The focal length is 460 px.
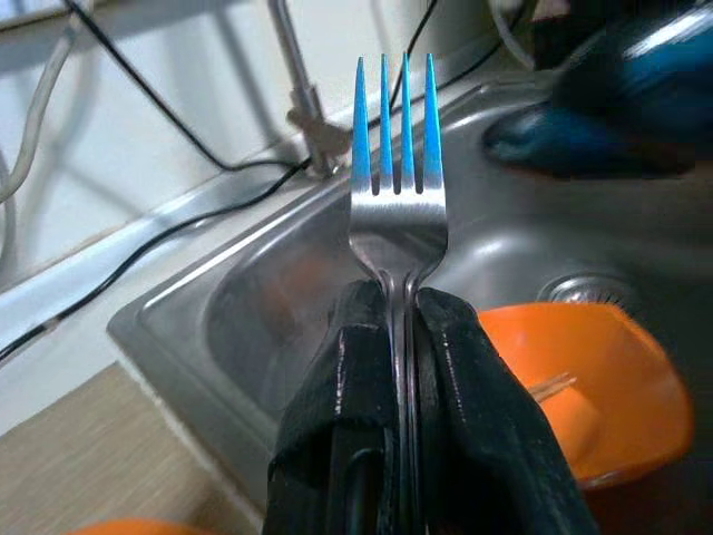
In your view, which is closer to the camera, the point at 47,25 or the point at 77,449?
the point at 77,449

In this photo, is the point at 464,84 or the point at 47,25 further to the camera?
the point at 464,84

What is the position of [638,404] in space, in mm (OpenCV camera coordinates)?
(209, 101, 340)

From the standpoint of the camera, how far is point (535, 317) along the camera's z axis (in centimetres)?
42.7

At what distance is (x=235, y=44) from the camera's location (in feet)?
1.45

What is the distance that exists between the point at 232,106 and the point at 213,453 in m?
0.36

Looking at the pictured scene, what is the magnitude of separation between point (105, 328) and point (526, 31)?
58.6 cm

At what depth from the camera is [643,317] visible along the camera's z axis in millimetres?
462

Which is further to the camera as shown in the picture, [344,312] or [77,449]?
[77,449]

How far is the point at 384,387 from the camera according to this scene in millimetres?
64

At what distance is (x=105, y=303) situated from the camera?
37.7 cm

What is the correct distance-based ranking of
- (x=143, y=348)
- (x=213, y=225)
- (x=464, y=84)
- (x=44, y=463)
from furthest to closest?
(x=464, y=84)
(x=213, y=225)
(x=143, y=348)
(x=44, y=463)

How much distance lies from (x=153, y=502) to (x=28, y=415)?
0.14m

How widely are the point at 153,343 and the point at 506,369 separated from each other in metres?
0.30

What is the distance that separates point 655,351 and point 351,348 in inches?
14.33

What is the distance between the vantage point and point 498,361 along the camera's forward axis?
70mm

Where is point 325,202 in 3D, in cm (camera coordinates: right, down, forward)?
(-3.7, -6.7, 43.7)

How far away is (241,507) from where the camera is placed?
19.2cm

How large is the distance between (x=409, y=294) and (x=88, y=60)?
39.5 cm

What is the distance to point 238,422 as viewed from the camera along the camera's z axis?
234 mm

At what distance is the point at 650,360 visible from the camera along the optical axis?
0.35m

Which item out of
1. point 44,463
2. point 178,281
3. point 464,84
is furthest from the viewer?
point 464,84

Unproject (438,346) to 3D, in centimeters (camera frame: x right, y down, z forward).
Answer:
(1.2, 1.2, 7.1)
